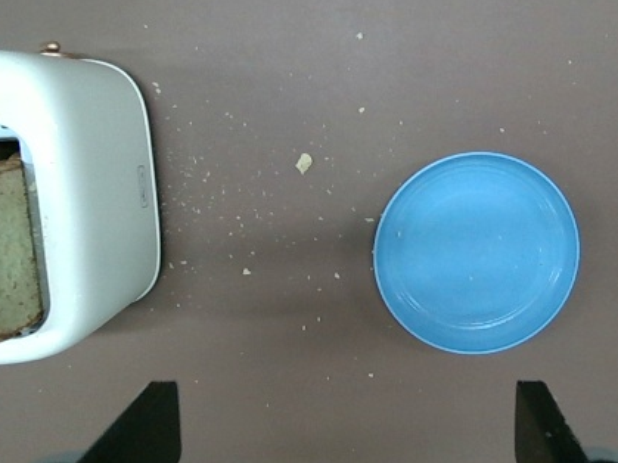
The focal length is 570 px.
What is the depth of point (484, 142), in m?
0.557
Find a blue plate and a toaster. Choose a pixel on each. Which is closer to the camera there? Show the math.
Blue plate: pixel (477, 244), depth: about 56.3 cm
Toaster: pixel (50, 105), depth: about 38.8 cm
Comparison: 38.8 < 56.3
Closer: toaster
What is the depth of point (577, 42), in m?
0.549
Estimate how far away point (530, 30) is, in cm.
54.6
